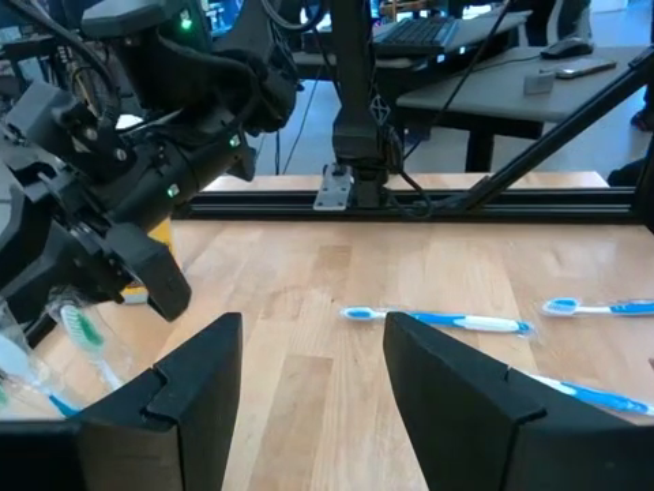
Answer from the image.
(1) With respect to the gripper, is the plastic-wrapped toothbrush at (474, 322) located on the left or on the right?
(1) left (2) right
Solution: (2)
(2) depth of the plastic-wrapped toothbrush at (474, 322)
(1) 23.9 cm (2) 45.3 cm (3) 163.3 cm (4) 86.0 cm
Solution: (2)
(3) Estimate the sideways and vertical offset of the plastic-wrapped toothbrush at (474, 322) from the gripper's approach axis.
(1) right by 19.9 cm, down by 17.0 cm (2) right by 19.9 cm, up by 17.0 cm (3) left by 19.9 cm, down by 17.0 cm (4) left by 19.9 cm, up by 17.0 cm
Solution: (1)
